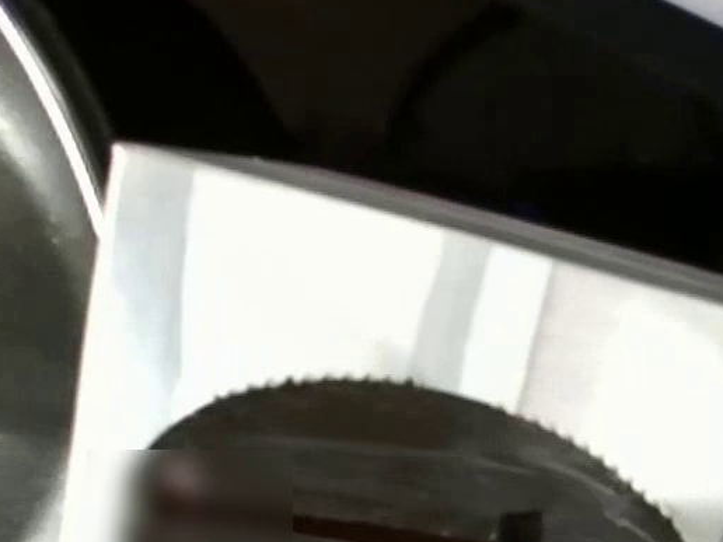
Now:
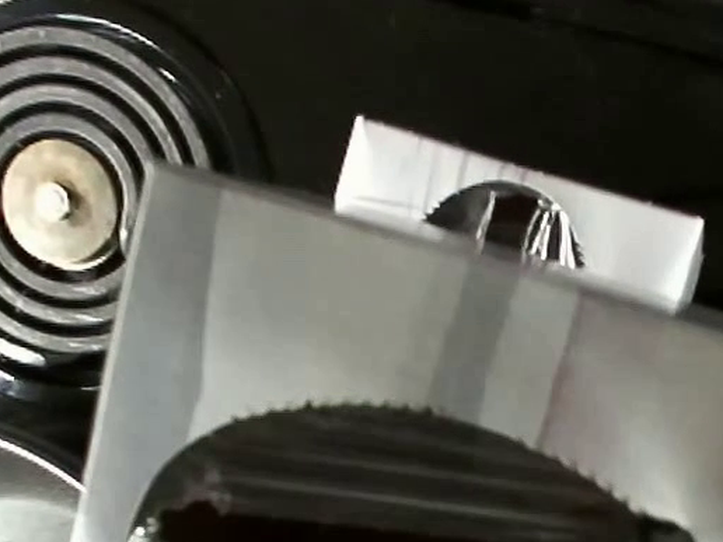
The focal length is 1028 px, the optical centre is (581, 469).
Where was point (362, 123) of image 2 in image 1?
out of view
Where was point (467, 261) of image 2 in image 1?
moved
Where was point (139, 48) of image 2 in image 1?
out of view
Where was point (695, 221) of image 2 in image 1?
out of view
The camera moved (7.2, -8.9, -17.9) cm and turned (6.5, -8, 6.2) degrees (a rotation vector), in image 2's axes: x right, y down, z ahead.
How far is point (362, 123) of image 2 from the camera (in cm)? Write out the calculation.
Same point in image 1: out of view, so can't triangulate
Depth ≈ 31.2 cm
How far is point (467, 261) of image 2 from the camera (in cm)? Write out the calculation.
Same point in image 1: it moved, so can't triangulate
Depth ≈ 16.2 cm
